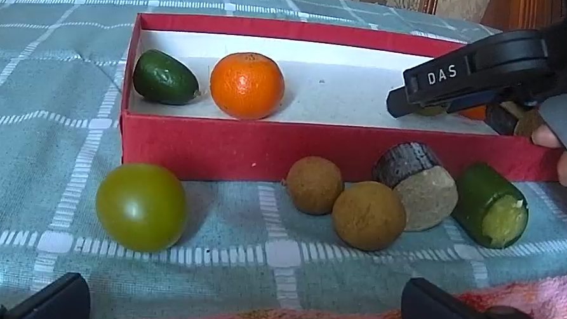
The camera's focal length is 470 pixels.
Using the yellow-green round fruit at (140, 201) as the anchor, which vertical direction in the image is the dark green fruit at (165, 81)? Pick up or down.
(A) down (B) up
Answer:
(B)
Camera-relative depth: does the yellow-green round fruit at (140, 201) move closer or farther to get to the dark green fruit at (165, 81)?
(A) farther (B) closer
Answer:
(A)
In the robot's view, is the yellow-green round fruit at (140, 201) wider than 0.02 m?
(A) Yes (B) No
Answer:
(A)
